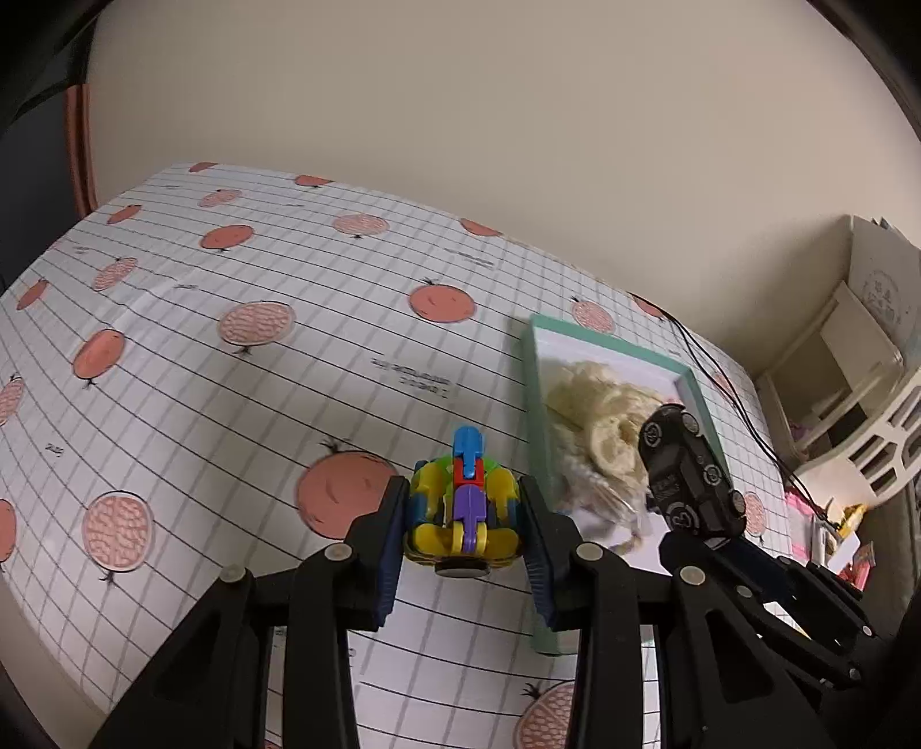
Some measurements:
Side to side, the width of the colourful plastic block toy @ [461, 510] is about 3cm.
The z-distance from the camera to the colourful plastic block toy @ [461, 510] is 9cm.
